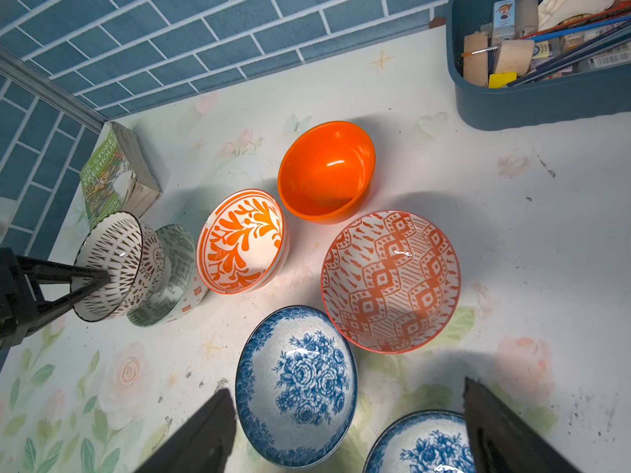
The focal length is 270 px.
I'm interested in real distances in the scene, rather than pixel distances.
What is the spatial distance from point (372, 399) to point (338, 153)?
249 mm

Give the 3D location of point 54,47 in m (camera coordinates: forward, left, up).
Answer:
(0.559, 0.479, 0.326)

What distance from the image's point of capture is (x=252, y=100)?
18.73 inches

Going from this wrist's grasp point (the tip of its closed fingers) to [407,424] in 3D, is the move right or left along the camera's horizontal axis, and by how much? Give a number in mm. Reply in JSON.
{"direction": "right", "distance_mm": 57}

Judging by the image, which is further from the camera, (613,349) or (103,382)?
(103,382)

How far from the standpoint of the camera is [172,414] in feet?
1.10

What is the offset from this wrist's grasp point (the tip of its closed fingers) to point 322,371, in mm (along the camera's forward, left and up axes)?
(173, 2, -74)

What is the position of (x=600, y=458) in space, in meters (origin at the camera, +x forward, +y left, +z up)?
(0.166, -0.207, -0.150)

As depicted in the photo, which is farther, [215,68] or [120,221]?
[215,68]

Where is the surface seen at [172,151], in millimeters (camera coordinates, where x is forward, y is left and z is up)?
(524, 259, 144)

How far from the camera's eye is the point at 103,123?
0.73m

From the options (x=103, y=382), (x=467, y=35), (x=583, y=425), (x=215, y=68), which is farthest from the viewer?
(x=215, y=68)

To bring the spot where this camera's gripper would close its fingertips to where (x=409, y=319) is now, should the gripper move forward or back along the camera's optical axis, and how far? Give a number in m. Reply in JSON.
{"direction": "forward", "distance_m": 0.145}

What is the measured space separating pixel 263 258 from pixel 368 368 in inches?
6.82

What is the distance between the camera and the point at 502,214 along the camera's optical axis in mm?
247

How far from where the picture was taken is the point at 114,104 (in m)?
0.68

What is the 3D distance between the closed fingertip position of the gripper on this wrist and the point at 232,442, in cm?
4.2

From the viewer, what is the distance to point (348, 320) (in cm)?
23.5

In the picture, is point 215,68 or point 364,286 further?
point 215,68

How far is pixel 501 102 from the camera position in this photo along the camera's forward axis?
23.8 centimetres

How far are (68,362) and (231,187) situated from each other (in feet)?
1.18

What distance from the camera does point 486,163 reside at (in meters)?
0.27

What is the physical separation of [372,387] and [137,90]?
71.7 cm

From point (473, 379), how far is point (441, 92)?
30.6 centimetres

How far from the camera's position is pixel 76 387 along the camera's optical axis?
42.3cm

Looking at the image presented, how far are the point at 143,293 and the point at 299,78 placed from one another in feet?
1.20

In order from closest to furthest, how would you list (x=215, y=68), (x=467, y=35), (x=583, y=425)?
(x=583, y=425) → (x=467, y=35) → (x=215, y=68)
